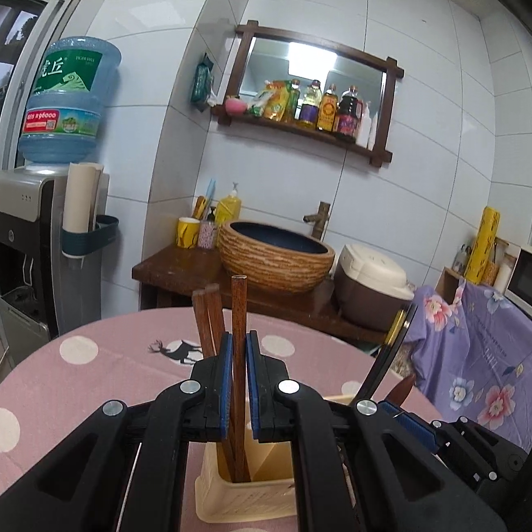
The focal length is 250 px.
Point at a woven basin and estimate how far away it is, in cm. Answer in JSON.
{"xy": [280, 259], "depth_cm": 64.3}
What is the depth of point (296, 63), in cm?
77.9
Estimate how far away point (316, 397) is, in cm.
7.3
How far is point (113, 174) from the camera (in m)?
0.664
